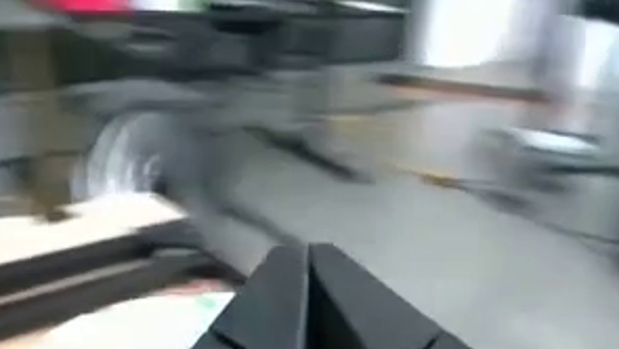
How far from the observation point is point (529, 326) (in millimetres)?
2281

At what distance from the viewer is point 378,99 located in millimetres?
4787

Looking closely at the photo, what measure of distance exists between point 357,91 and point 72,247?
441.8 centimetres

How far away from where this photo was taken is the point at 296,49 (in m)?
4.544

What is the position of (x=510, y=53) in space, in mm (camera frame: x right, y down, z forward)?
(1563, -952, 5515)

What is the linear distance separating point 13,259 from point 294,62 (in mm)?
4075

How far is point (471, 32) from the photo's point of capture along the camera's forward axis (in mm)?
5257

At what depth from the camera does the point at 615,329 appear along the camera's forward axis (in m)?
2.351

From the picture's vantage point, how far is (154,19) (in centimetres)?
247.9

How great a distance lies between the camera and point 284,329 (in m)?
0.075

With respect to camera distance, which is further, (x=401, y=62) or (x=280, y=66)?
(x=401, y=62)

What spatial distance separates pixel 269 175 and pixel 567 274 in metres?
1.333

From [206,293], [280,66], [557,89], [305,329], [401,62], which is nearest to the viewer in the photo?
[305,329]

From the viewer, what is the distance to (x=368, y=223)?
287.0 centimetres

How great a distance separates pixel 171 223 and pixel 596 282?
2.343 meters

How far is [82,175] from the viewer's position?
1935 mm

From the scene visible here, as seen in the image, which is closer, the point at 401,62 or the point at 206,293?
the point at 206,293

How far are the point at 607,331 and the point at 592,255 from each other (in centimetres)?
60.3

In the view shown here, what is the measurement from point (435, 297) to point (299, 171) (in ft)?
3.784

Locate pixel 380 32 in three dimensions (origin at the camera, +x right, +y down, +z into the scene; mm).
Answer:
(518, -1063, 5168)

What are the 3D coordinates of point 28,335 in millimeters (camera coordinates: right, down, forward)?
(-211, 120, 495)

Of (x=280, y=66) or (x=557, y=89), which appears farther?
(x=280, y=66)

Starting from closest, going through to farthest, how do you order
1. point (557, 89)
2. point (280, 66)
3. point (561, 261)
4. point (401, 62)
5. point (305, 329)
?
point (305, 329), point (561, 261), point (557, 89), point (280, 66), point (401, 62)
